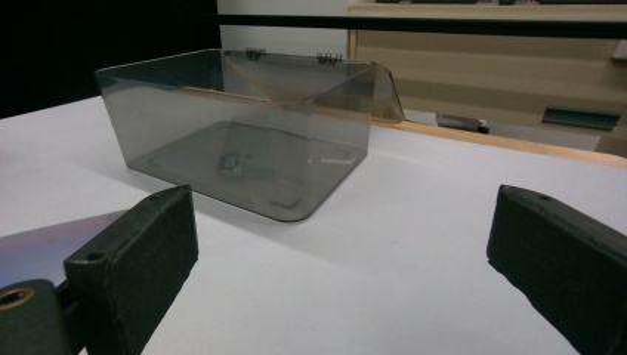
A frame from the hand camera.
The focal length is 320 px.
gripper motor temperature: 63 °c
Operator: camera to the spot at (x=521, y=161) distance pls
Robot: 34.2 cm
Operator: So which is further, the spot at (x=567, y=278) or the box at (x=244, y=139)?
Robot: The box at (x=244, y=139)
Operator: What is the depth value of the spot at (x=51, y=247)?
Robot: 23.1 cm
Operator: The spot at (x=355, y=39) to the box at (x=244, y=139), how far?
Robot: 135.8 cm
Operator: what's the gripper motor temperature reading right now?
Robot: 63 °c
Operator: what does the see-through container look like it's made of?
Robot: it looks like it's made of smoky, tinted clear plastic.
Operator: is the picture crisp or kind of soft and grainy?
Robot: it's a bit soft and grainy, with fairly dim lighting.
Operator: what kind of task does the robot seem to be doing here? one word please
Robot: manipulation
